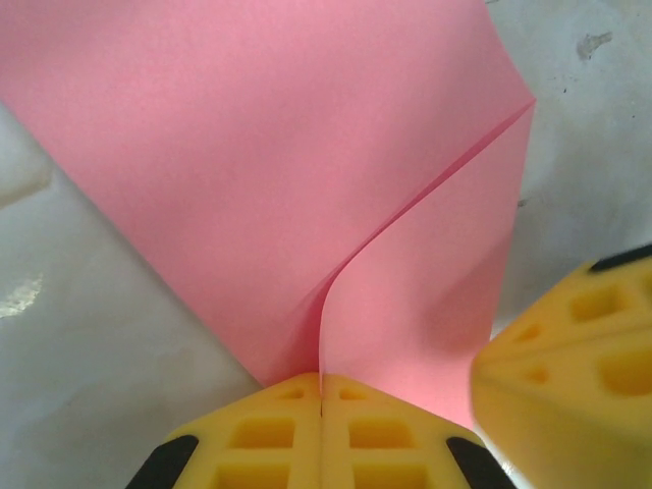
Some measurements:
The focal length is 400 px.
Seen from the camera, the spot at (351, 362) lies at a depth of 9.5 centimeters.
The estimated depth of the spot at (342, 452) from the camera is 5.9 centimeters.
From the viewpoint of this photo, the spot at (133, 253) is 7.5 centimeters away.
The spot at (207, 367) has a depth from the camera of 8.4 centimeters.
